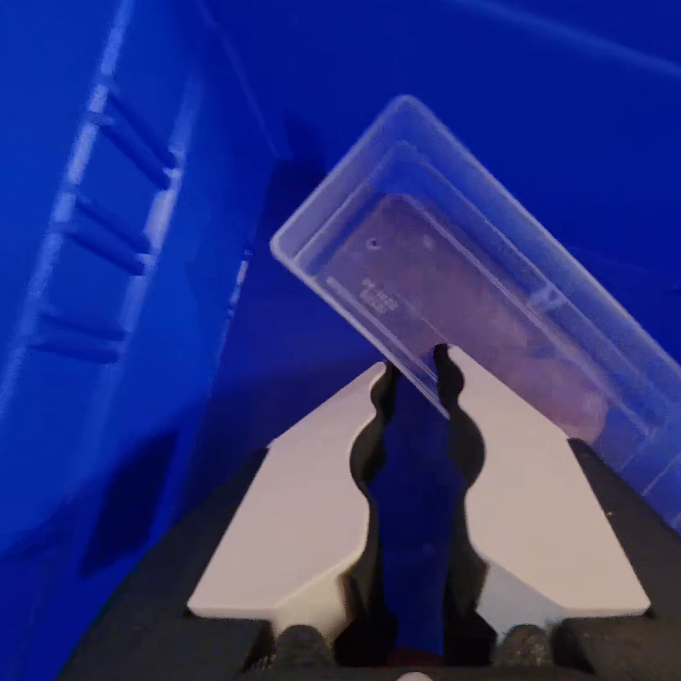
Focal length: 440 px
<question>Work out how far point 268,47 is from the camera's viewpoint. Report lengths in m. Digits only.</question>
<answer>0.136</answer>
<question>Work out how far point 327,658 is from the camera's viewpoint. Report lengths in m. Digits only.</question>
<answer>0.053</answer>
<question>Work out how far point 350,191 is from the camera's viewpoint. Report lengths in m. Digits only.</question>
<answer>0.147</answer>
<question>Work out how far point 280,547 is from the camera's viewpoint. Report lengths in m. Digits only.</question>
<answer>0.071</answer>
<question>Work out how far point 344,613 is from the camera's viewpoint. Report lengths in m. Digits only.</question>
<answer>0.067</answer>
<question>Work out how far point 69,567 is from the camera's viewpoint. Report lengths in m. Digits only.</question>
<answer>0.119</answer>
<question>Can you tell how far point 267,521 is from the camera, in m? Digits only.</question>
<answer>0.077</answer>
<question>Please determine how far apart point 69,567 and point 327,658 are. Report lengths in m. Digits only.</question>
<answer>0.096</answer>
